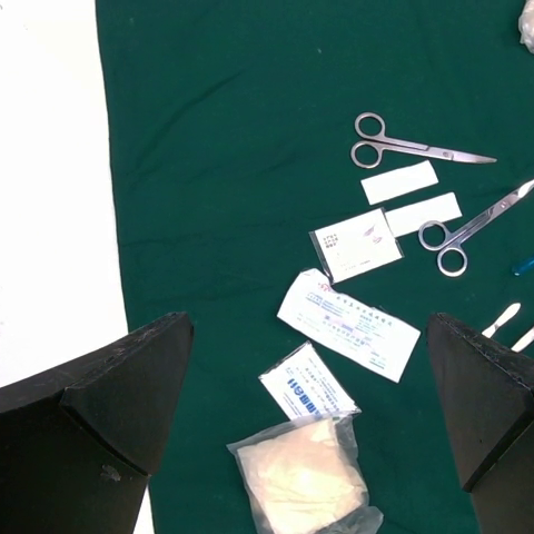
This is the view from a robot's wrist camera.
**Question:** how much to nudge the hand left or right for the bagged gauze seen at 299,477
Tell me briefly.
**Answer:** Estimate: 12 millimetres to the left.

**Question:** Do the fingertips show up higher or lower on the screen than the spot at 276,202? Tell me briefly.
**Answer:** The fingertips are lower in the 2D image.

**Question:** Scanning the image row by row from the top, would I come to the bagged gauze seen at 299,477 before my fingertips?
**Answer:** No.

